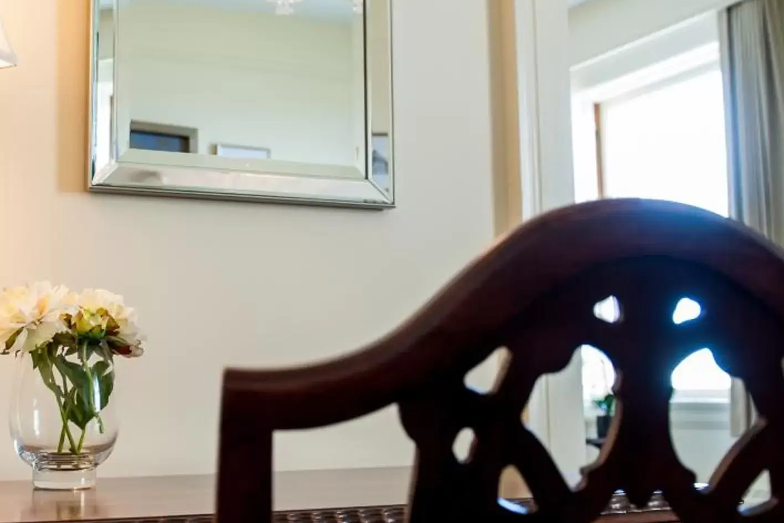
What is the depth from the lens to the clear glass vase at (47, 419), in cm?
141.9
